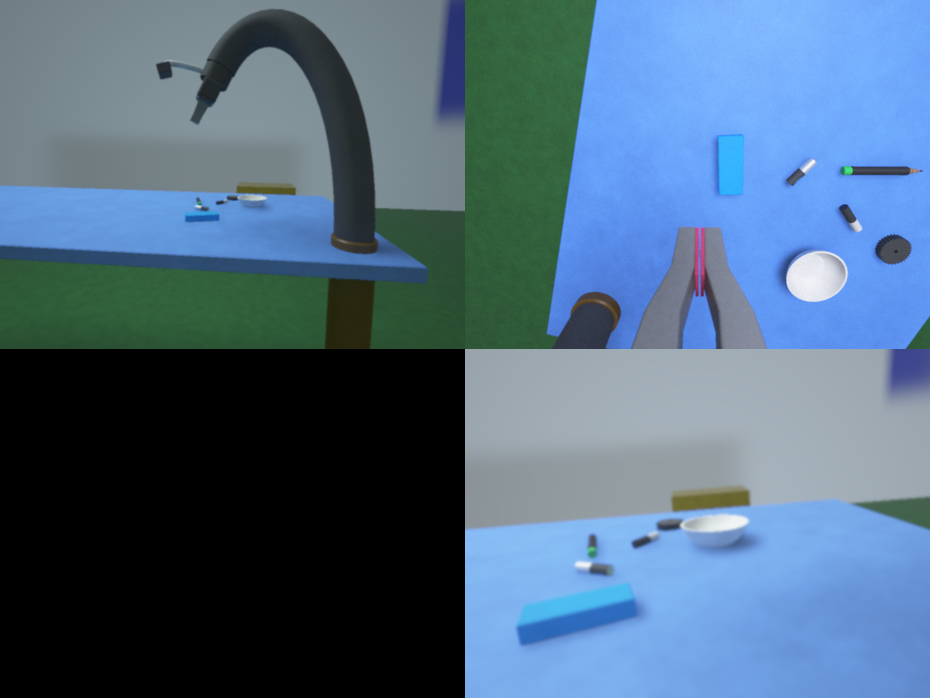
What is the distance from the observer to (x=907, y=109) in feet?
1.15

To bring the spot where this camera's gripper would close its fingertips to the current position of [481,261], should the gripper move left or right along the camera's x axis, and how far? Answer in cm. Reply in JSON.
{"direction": "left", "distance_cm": 139.0}

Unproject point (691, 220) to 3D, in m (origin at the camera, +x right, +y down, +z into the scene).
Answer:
(-0.010, 0.078, 0.407)

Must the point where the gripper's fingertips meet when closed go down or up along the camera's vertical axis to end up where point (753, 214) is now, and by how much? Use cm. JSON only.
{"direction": "down", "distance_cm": 3.4}

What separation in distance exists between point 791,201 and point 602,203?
315mm

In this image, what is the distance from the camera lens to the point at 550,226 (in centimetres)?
145.5

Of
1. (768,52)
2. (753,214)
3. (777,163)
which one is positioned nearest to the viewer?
(768,52)

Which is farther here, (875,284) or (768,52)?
(875,284)

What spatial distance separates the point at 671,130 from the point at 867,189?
32.7 cm

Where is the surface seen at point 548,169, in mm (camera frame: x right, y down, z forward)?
(-844, -27, 1351)

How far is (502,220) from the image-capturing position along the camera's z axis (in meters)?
1.45

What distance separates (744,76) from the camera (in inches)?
13.44

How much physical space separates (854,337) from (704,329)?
11.77 inches

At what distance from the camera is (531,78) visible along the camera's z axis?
121.4 cm

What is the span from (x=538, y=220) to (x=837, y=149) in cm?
162.0

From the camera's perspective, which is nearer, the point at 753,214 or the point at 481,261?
the point at 753,214

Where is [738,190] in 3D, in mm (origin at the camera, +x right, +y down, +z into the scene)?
(65, 25, 371)

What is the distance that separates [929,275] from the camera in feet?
1.41

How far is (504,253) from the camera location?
1515 millimetres

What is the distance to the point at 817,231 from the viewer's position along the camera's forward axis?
410mm

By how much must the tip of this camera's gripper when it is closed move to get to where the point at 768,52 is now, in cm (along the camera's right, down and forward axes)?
(9.7, -20.3, 21.1)

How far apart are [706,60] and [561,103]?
1.18m

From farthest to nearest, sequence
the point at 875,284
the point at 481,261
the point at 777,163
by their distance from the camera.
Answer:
the point at 481,261 > the point at 875,284 > the point at 777,163

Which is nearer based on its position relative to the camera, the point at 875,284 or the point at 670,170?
the point at 670,170

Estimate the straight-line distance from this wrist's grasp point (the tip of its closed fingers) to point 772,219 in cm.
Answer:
31.3

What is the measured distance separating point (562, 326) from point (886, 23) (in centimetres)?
74.6

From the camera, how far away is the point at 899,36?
1.062 feet
